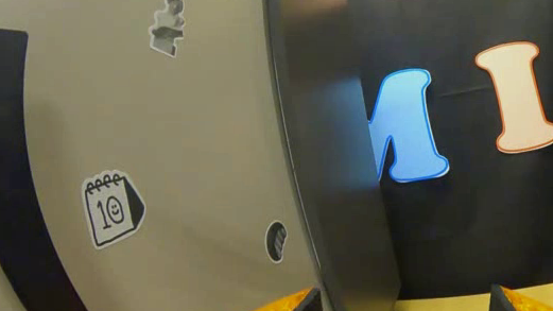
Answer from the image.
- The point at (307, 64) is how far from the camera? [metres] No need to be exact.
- About 0.40 m
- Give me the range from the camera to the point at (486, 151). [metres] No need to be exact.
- About 0.66 m
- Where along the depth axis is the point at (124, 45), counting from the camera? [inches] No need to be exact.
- About 7 in
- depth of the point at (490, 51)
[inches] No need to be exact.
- About 25 in
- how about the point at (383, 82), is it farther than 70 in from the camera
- No
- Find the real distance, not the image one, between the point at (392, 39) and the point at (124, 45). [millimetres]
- About 721 mm
